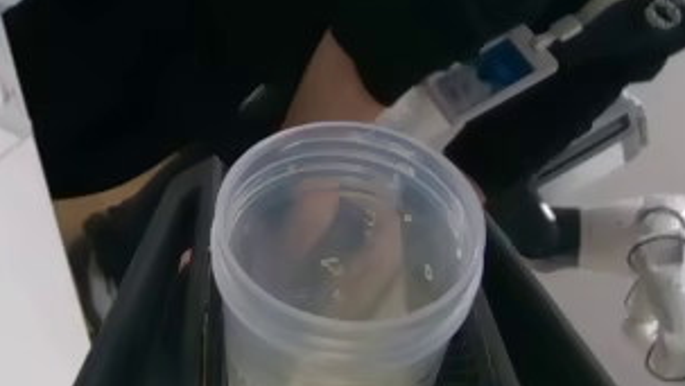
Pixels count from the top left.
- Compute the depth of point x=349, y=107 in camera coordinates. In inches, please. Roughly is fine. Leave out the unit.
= 20
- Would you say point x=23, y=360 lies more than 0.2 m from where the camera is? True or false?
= True.
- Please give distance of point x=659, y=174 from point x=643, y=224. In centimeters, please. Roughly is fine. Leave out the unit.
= 132
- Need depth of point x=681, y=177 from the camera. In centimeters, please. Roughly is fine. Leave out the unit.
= 278
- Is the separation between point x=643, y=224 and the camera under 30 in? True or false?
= False.
